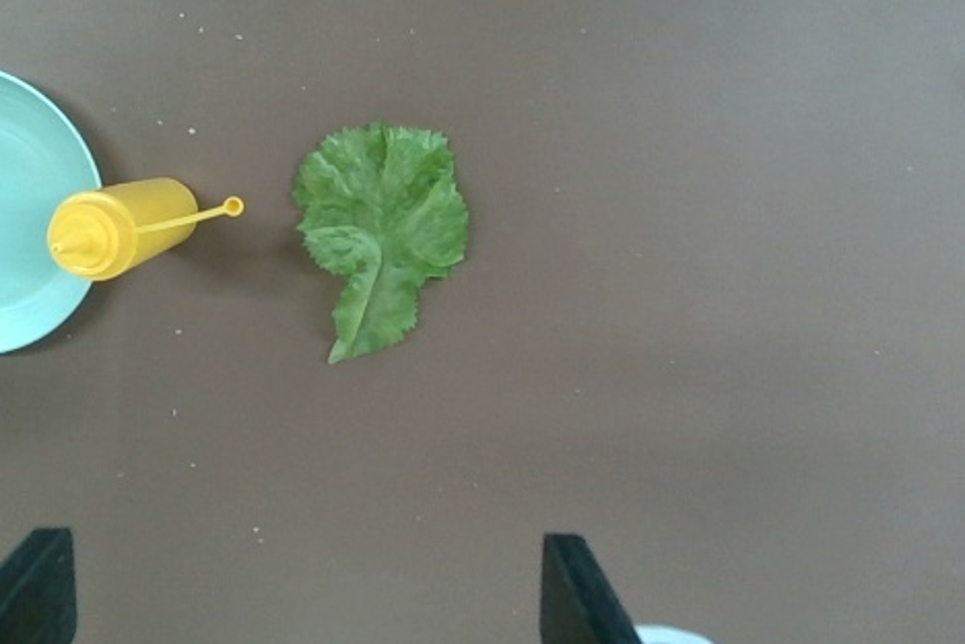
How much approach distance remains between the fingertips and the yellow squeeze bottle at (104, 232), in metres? 0.251
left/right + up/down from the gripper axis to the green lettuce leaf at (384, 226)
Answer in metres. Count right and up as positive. 0.026, 0.039
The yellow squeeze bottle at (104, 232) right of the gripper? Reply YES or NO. NO
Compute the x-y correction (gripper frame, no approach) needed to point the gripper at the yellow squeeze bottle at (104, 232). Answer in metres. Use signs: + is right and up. -0.121, 0.046
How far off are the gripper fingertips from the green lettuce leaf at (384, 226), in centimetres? 39.3
